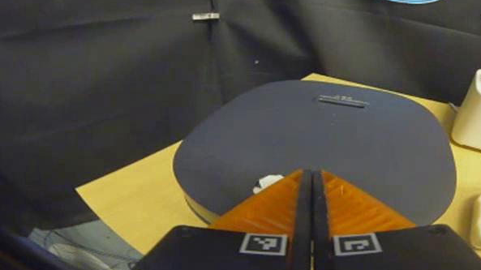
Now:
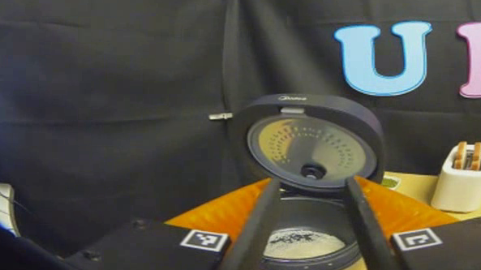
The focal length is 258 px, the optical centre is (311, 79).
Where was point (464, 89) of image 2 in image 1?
out of view
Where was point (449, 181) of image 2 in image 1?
out of view
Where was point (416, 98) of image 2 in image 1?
[438, 11]
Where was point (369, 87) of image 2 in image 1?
out of view
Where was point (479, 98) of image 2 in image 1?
out of view
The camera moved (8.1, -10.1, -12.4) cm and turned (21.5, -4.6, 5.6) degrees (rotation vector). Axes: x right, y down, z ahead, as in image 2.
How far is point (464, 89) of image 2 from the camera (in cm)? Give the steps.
Same point in image 1: out of view, so can't triangulate
Depth: about 75.3 cm
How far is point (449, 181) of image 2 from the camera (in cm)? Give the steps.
Same point in image 1: out of view, so can't triangulate
Depth: about 50.4 cm
